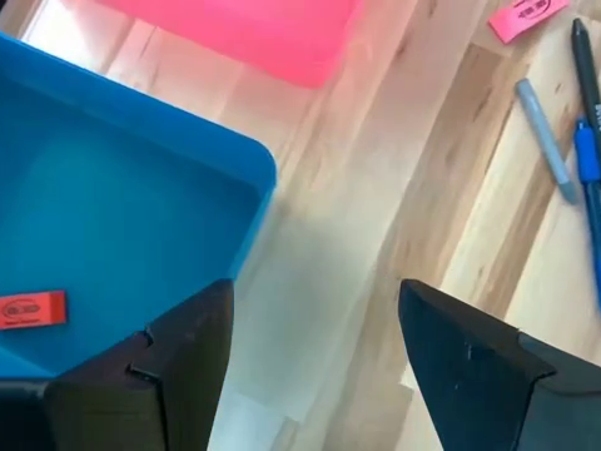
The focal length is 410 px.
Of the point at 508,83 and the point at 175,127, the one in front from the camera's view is the point at 175,127.
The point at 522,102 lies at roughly 274 mm from the camera.
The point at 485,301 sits 260 mm from the camera.
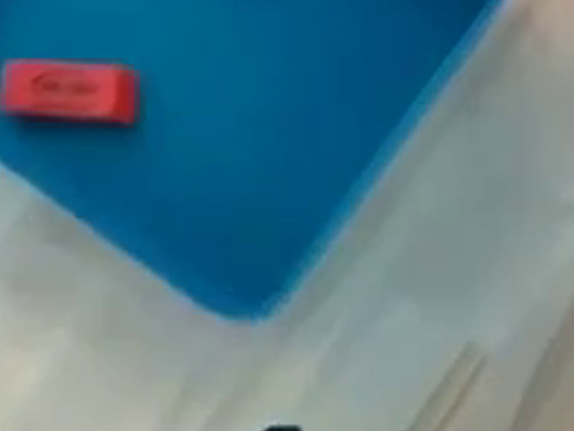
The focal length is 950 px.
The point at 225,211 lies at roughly 366 mm from the camera.
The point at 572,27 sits 377 mm from the camera.
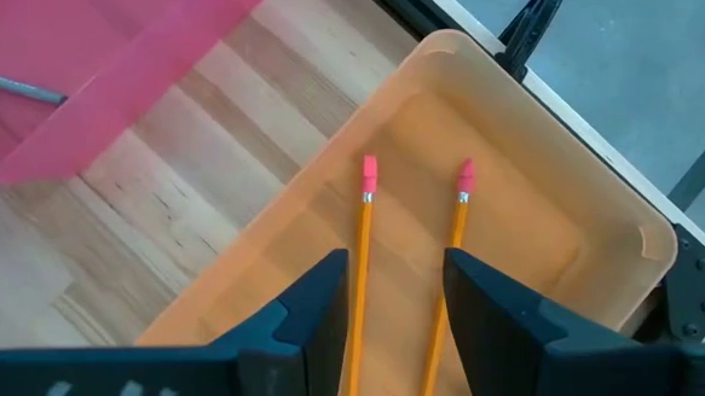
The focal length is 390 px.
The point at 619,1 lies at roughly 1199 mm from the camera.
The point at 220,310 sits 264 mm from the camera.
